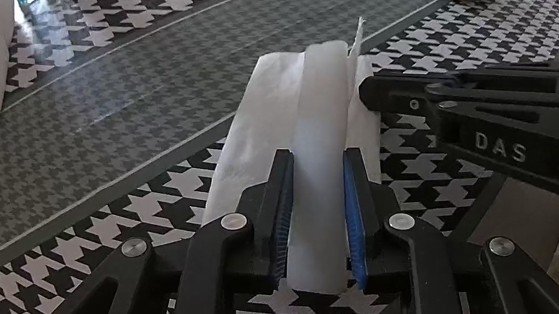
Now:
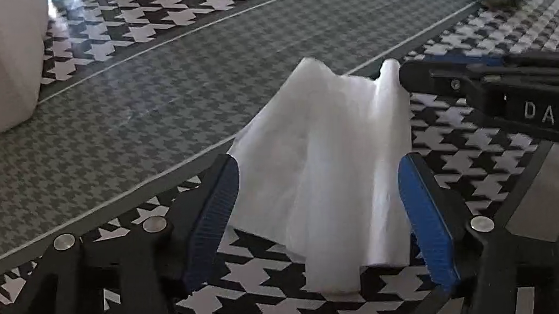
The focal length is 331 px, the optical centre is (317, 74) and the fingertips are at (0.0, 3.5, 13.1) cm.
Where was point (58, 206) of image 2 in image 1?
[18, 214]
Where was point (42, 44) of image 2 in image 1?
[7, 51]
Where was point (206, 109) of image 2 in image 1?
[157, 114]
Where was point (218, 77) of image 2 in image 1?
[171, 80]
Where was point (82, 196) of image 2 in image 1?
[40, 205]
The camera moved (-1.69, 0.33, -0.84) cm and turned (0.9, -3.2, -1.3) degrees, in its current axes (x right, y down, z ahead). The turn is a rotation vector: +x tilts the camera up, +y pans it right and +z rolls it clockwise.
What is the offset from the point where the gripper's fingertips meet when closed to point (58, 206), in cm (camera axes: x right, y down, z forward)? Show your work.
In image 1: (18, 214)
Lens distortion: too large to triangulate
Depth by eye ≈ 12.6 cm
Right of the camera ≈ -13.9 cm
Down from the camera ≈ 7.1 cm
Offset = (right, down, depth) - fingertips = (-13.9, 7.1, 12.6) - (0.0, 3.5, 13.1) = (-13.9, 3.6, -0.5) cm
Between the fingers? no
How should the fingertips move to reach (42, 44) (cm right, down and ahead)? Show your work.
In image 1: (7, 51)
Lens distortion: too large to triangulate
Depth by eye ≈ 20.6 cm
Right of the camera ≈ -23.1 cm
Down from the camera ≈ -2.5 cm
Offset = (right, down, depth) - fingertips = (-23.1, -2.5, 20.6) - (0.0, 3.5, 13.1) = (-23.1, -6.0, 7.5) cm
Between the fingers? no
